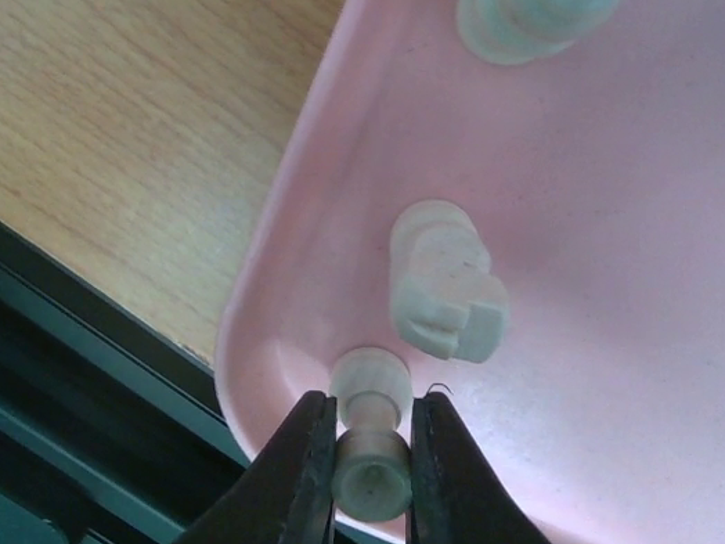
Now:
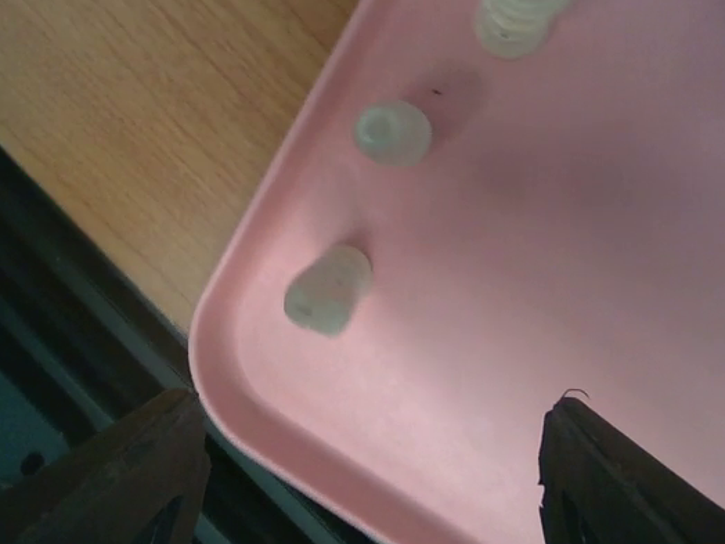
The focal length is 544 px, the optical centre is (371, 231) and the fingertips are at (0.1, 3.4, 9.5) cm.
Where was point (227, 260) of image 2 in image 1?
[256, 252]
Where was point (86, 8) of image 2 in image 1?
out of view
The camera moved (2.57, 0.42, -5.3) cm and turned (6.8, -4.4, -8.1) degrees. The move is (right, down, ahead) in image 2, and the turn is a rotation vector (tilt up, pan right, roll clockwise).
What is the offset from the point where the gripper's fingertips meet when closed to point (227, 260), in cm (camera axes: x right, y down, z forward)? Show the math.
In image 1: (256, 252)
Lens distortion: small
Without the rotation = (256, 252) rotated by (-6.8, 4.4, 8.1) degrees = (292, 303)
Disparity in x = 292 - 227 = 65 px
Pixels from centre = 292 - 371 = -79 px
Depth = (focal length · move right - pixels from centre · move ahead) / disparity = (544 · 2.57 - (-79) · (-5.3)) / 65 = (1398.08 - 418.7) / 65 = 979.38 / 65 = 15.1 cm
Right of the camera = (x - centre x) · depth / focal length = (227 - 371) · 15.1 / 544 = -4.0 cm
Down from the camera = (y - centre y) · depth / focal length = (260 - 231) · 15.1 / 544 = 0.8 cm
Offset = (right, down, depth) - fingertips = (-4.0, 0.8, 15.1) - (0.1, 3.4, 9.5) = (-4.1, -2.6, 5.6) cm
Between the fingers? no
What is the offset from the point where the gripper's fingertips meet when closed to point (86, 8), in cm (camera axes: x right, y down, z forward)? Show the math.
In image 1: out of view, so can't triangulate
Estimated depth ≈ 15.6 cm
Right of the camera ≈ -8.3 cm
Down from the camera ≈ -6.5 cm
Offset = (right, down, depth) - fingertips = (-8.3, -6.5, 15.6) - (0.1, 3.4, 9.5) = (-8.4, -9.9, 6.1) cm
Between the fingers? no
